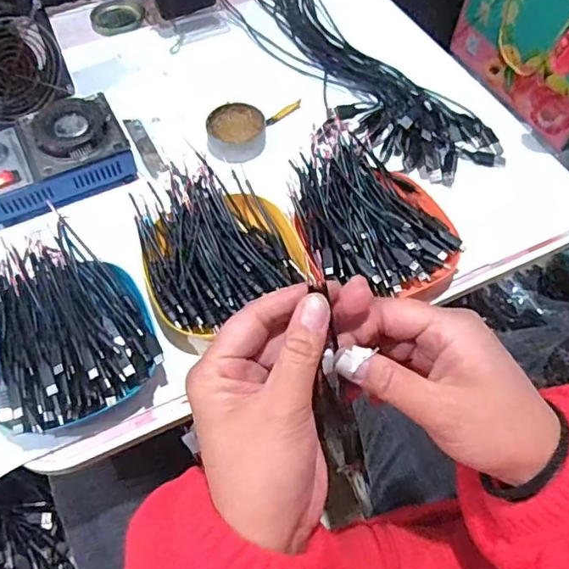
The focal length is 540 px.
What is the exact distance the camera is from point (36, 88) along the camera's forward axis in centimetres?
59.6

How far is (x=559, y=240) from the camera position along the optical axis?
0.533 metres

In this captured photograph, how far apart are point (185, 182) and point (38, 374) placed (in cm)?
20.9

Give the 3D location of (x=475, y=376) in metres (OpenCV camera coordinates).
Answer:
(0.094, 0.045, 0.270)

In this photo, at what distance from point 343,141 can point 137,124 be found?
0.242 metres

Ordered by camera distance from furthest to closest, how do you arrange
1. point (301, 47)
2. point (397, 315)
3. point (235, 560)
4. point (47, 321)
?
1. point (301, 47)
2. point (47, 321)
3. point (397, 315)
4. point (235, 560)

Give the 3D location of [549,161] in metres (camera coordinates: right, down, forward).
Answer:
(0.281, -0.131, 0.583)

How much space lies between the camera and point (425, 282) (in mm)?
495

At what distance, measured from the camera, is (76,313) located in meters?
0.444

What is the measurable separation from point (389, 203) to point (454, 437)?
11.19 inches

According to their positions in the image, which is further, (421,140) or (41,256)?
(421,140)

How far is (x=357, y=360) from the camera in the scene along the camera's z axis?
287 mm

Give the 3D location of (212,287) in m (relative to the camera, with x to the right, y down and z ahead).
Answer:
(-0.062, 0.002, 0.466)

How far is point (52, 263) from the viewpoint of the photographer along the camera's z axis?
465mm

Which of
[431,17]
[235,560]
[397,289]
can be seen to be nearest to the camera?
[235,560]

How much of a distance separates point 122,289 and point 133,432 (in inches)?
4.71

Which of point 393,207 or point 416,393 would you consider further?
point 393,207

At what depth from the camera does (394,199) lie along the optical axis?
513 millimetres

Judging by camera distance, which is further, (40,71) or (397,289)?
(40,71)

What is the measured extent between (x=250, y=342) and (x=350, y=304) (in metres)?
0.057

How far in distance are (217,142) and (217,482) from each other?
0.404 metres

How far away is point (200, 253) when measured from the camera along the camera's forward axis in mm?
480

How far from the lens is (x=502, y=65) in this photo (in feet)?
3.301
